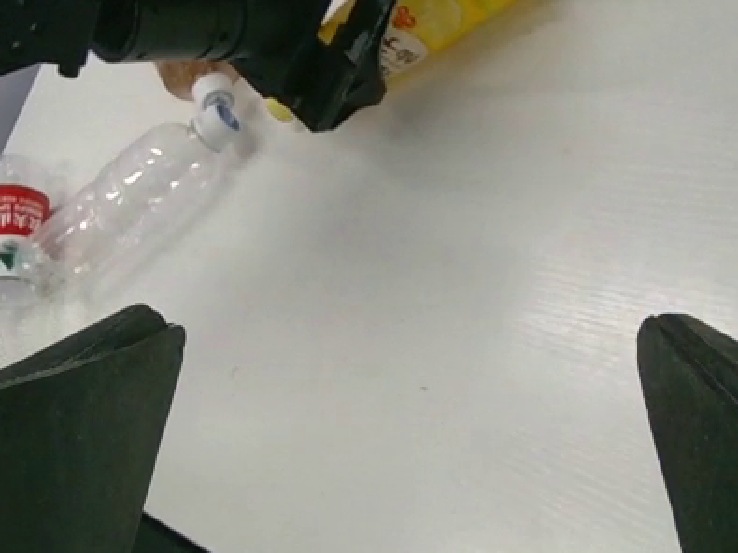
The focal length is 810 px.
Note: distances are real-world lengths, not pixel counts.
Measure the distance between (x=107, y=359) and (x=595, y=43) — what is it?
1.412 ft

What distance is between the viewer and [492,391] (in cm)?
46.1

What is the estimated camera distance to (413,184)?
53.1cm

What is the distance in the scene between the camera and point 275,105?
0.597 m

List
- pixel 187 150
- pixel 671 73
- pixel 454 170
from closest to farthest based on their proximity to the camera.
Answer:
pixel 671 73 < pixel 454 170 < pixel 187 150

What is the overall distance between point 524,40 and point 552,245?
14.3 centimetres

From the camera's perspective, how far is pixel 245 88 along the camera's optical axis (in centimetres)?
65.0

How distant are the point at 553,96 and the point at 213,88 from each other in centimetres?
26.3

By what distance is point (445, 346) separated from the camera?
0.487 meters

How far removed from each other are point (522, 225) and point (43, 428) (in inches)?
15.81

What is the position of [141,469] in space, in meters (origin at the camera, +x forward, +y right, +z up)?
(0.135, -0.036, -0.031)

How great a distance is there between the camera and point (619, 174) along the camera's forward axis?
0.448 metres

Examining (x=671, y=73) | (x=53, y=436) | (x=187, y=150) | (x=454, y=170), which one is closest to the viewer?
(x=53, y=436)

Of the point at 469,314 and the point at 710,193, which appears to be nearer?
the point at 710,193

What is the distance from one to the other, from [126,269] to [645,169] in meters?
0.429

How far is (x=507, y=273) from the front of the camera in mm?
474

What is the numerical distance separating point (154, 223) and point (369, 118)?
196 mm

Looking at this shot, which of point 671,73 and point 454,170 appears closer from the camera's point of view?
point 671,73

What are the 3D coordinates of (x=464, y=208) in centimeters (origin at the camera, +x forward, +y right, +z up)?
(50.3, 6.1, 4.3)

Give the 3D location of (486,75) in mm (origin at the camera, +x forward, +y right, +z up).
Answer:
(518, 78, 132)

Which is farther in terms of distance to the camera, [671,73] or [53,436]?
[671,73]

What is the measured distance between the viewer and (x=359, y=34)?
45.4 centimetres

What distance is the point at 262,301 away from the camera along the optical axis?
0.580 metres
